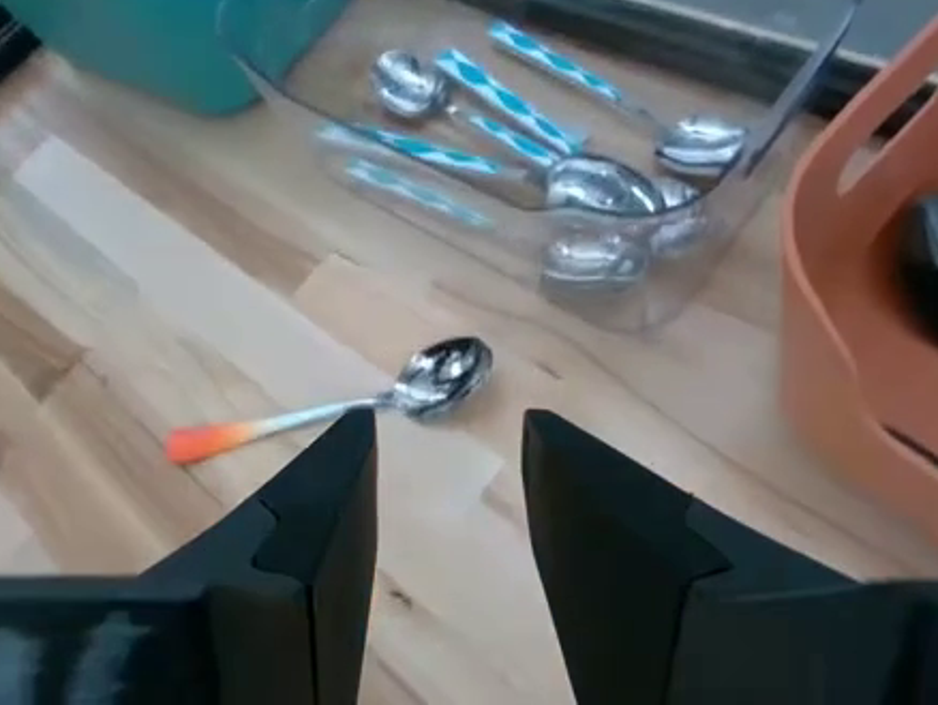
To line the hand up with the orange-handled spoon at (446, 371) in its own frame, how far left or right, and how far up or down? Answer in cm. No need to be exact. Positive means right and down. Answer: (2, 7)
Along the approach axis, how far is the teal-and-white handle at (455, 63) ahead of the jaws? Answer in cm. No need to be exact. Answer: 34
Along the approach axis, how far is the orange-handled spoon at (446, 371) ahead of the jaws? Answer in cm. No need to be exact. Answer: 18
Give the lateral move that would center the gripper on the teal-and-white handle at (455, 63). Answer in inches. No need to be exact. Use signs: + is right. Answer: 1
